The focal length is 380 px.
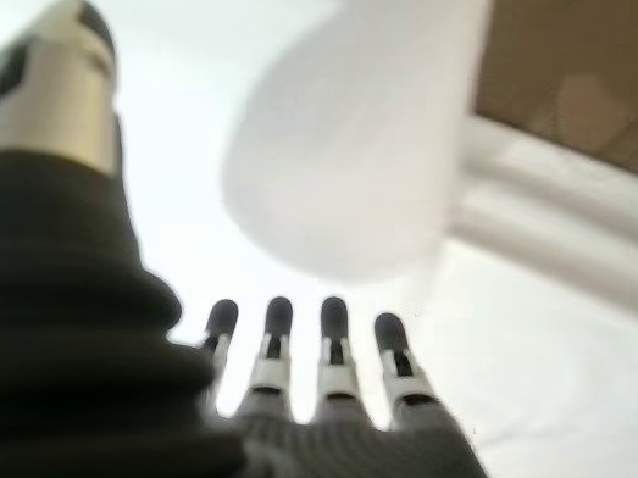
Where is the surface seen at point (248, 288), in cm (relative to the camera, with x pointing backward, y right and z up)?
(-32.8, -6.3, -4.3)

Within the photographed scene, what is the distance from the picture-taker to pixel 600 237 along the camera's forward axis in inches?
15.22

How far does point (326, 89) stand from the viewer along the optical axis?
0.251m

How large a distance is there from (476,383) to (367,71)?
369 mm

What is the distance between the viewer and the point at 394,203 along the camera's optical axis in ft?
0.920

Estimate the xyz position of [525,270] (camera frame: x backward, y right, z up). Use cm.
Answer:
(-35.6, 17.8, -2.7)

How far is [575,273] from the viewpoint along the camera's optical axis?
1.197 feet

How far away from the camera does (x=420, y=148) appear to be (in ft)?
0.924

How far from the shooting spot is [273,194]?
0.912 ft

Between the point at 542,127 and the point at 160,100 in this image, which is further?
the point at 542,127

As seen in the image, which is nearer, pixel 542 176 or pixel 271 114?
pixel 271 114

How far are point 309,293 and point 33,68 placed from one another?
27.1cm

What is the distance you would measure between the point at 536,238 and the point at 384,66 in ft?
0.734

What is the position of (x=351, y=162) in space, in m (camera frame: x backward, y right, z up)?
(-0.267, 0.022, 0.053)

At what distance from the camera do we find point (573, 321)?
0.369m

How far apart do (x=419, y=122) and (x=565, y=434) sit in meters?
0.430

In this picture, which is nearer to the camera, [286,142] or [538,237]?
[286,142]

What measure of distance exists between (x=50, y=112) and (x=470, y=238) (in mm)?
343

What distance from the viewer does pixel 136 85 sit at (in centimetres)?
25.2

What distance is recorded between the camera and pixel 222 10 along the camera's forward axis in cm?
23.9

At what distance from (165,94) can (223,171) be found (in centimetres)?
6.3
